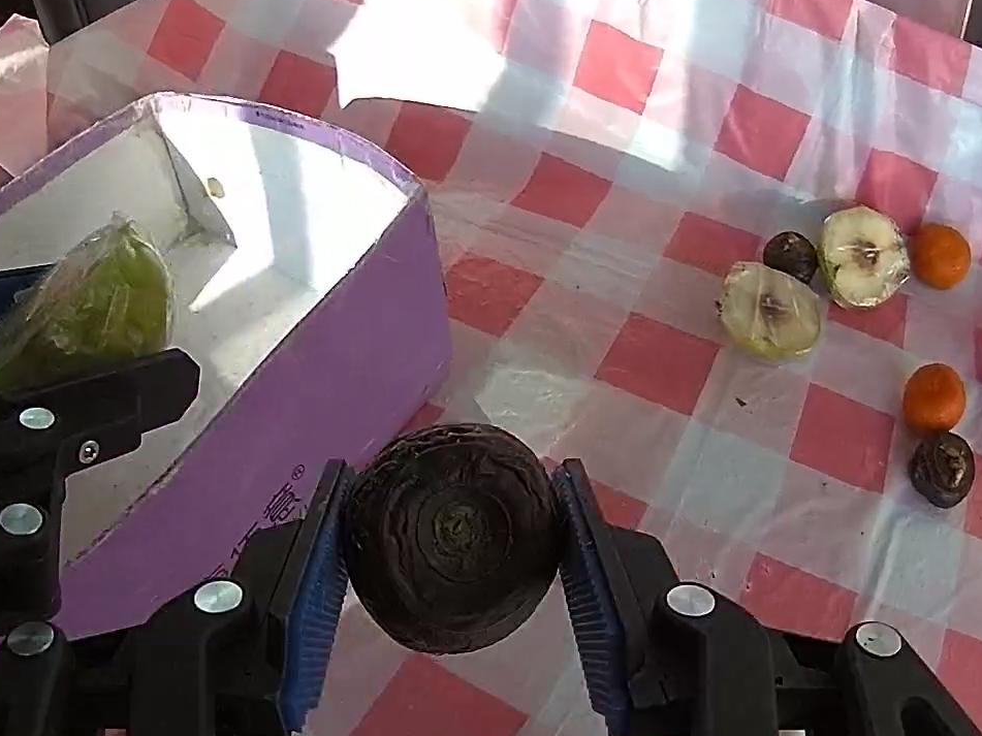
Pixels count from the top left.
How far are the cut green apple at (x=863, y=250) and the smaller orange at (x=932, y=400) from each other? Report lengths in cm.
11.0

How wide is the dark red fruit at (x=450, y=539) where the fingers would close on it? Report lengths in cm.
3.6

Which sits in front relative to the camera, the dark red fruit at (x=450, y=539) or the smaller orange at (x=932, y=400)?
dark red fruit

